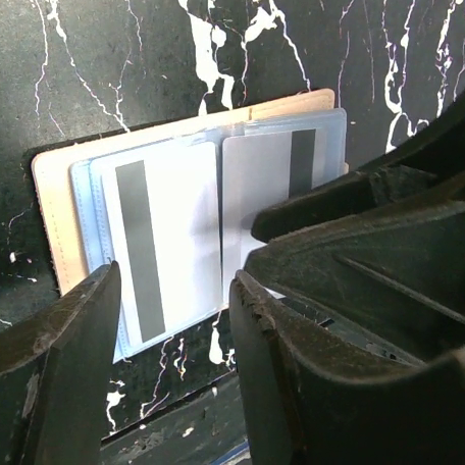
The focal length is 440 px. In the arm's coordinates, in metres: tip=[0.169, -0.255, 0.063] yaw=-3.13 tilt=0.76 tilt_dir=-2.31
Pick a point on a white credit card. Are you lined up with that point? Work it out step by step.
White credit card: at (160, 185)
Spot straight below the gripper: (114, 236)
Offset right in the image ≈ 0.022 m
Offset up in the image ≈ 0.019 m
Image right, in the arm's axes = (cos(yaw), sin(yaw)) = (cos(-3.13), sin(-3.13)) = (-1.000, -0.012)
Image up, in the arm's axes = (-sin(yaw), cos(yaw)) = (0.012, -1.000)
Move = offset right · image right + offset up · image up = 0.022 · (-1.000, -0.012) + 0.019 · (0.012, -1.000) = (-0.022, -0.019) m
Goal = tip + move = (0.169, -0.255) + (-0.022, -0.019) = (0.147, -0.274) m
Length of the move = √((-0.022)² + (-0.019)²) = 0.029 m
Lined up (within 0.02 m)? 0.029 ≥ 0.02, so no
